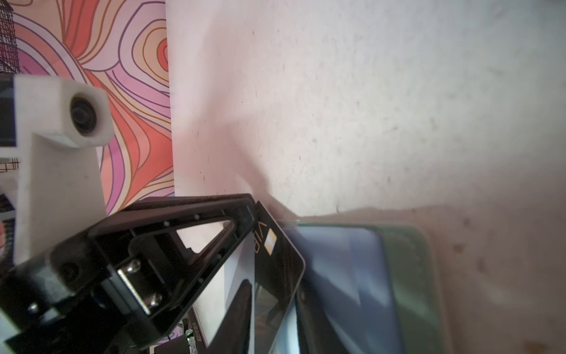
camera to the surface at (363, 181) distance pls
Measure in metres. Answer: 0.071
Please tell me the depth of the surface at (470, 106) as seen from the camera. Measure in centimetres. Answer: 4.7
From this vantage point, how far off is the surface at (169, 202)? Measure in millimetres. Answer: 123
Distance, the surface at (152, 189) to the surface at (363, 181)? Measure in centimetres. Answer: 62.2
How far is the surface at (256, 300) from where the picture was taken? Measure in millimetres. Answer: 111
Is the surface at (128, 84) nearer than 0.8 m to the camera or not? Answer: Yep.
